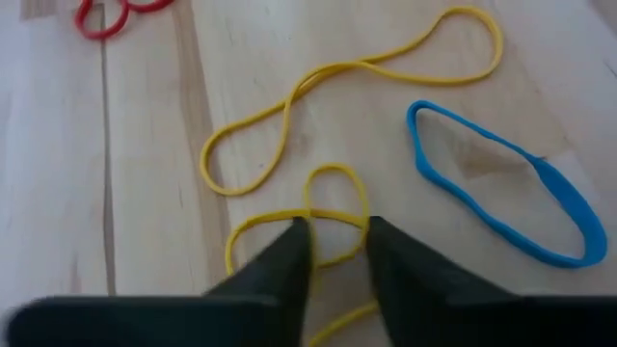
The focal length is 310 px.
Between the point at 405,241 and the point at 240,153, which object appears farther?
the point at 240,153

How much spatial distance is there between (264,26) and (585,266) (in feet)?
0.448

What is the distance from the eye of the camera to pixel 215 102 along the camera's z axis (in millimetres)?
118

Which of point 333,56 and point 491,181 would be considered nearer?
point 491,181

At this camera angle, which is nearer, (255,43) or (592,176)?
(592,176)

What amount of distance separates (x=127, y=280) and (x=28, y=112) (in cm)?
8.2

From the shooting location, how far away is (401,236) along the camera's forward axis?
8.9 centimetres

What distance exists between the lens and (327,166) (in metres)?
0.102

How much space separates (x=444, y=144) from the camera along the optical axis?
102 mm

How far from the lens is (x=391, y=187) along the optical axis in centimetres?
9.9

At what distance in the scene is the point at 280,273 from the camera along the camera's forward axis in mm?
67

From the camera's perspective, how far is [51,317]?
0.035 metres

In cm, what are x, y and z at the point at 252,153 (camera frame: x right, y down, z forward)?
(-2.1, -0.8, 11.1)

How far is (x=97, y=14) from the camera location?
0.447 ft

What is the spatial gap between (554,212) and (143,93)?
14.8 centimetres

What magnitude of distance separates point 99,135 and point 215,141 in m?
0.045

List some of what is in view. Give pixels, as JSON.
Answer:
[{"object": "yellow rubber band", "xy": [333, 206]}, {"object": "blue band", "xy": [501, 183]}]

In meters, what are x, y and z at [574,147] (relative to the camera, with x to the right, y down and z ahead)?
(0.084, -0.009, 0.099)
